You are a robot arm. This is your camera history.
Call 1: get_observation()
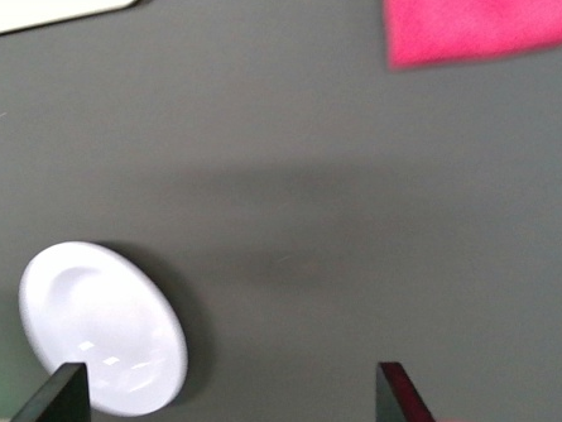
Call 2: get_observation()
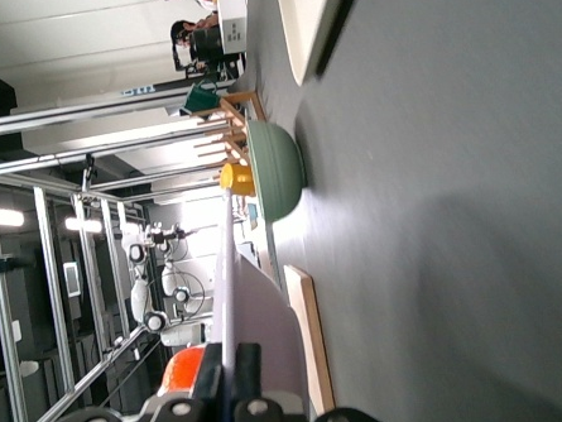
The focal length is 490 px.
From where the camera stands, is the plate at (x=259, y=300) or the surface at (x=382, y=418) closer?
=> The plate at (x=259, y=300)
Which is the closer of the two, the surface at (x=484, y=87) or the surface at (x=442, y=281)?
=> The surface at (x=484, y=87)
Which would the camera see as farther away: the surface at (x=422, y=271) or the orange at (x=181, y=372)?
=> The surface at (x=422, y=271)
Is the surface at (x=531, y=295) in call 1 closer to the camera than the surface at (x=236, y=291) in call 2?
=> No
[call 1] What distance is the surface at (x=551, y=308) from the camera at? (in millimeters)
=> Roughly 396 mm
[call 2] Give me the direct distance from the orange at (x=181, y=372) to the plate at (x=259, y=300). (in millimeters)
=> Roughly 42 mm
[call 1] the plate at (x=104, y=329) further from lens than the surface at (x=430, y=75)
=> Yes
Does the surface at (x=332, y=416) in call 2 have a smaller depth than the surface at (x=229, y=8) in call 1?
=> Yes
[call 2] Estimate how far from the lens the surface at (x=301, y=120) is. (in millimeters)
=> Roughly 518 mm
